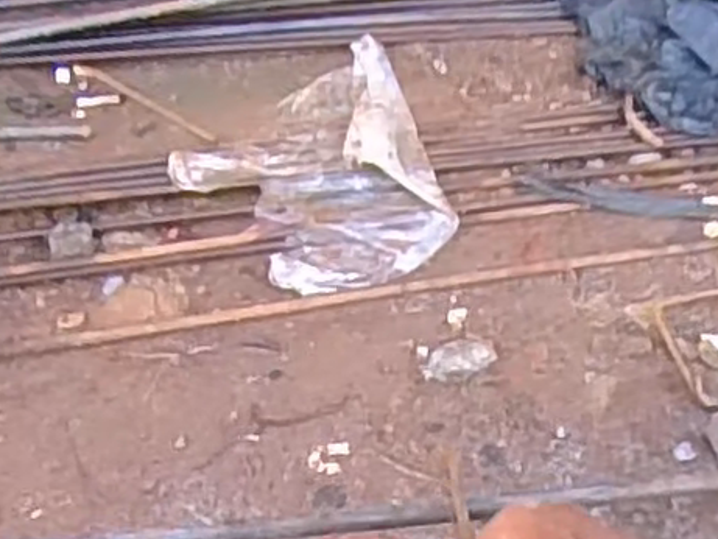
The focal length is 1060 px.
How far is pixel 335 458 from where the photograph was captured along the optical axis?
2.313ft

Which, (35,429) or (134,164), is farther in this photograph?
(134,164)

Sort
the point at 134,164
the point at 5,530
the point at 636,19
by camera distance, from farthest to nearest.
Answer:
the point at 636,19
the point at 134,164
the point at 5,530

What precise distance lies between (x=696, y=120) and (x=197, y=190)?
1.367ft

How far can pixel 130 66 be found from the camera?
91.5cm

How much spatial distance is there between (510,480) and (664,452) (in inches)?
4.19

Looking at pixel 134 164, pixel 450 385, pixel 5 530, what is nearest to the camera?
pixel 5 530

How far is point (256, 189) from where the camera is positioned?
826 millimetres

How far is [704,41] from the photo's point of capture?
3.055ft

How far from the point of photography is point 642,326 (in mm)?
764

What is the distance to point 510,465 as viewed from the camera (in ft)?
2.302

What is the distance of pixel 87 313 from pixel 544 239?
0.347 metres

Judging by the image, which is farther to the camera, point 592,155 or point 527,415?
point 592,155

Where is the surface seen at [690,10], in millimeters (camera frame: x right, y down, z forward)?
(293, -229, 949)

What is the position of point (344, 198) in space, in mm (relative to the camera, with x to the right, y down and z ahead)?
(-11, -55, 822)

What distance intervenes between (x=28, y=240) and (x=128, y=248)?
0.270 feet

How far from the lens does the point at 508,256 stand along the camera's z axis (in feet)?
2.634

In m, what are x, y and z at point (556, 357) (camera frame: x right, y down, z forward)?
(0.140, 0.062, 0.752)

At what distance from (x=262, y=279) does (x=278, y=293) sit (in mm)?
18

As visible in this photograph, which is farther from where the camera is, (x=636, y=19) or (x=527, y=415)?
(x=636, y=19)

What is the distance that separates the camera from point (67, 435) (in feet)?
2.310

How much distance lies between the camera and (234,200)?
2.703 feet

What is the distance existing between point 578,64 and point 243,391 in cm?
42.4
